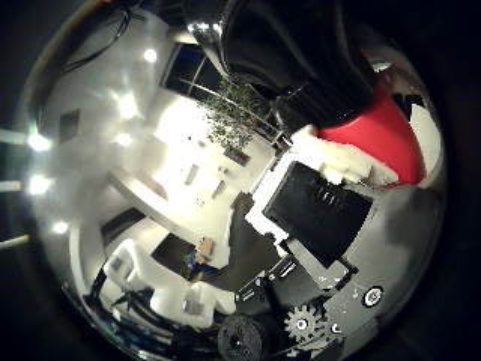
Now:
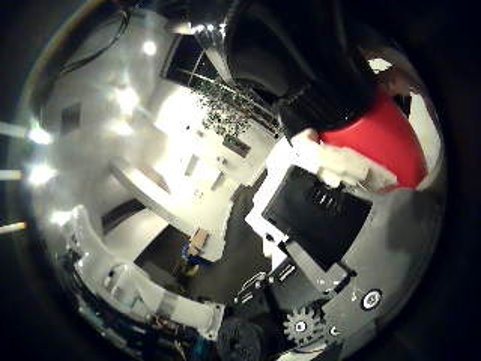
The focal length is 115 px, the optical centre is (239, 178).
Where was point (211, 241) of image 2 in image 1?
[216, 249]
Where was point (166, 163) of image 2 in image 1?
[165, 172]
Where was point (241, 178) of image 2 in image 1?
[241, 186]
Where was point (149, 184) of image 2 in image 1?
[149, 193]
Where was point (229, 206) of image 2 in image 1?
[230, 214]
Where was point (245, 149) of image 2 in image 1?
[245, 159]
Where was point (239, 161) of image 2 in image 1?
[239, 170]
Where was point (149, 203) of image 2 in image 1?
[149, 212]
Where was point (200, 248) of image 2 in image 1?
[207, 257]
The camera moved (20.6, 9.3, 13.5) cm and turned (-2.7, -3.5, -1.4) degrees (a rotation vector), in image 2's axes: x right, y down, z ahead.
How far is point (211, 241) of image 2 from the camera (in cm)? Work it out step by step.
Same point in image 1: (216, 249)
Lens distortion: too large to triangulate
Depth by eye ≈ 224.1 cm
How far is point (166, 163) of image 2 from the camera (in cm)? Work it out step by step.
Same point in image 1: (165, 172)
Lens distortion: too large to triangulate
Depth by eye ≈ 321.5 cm
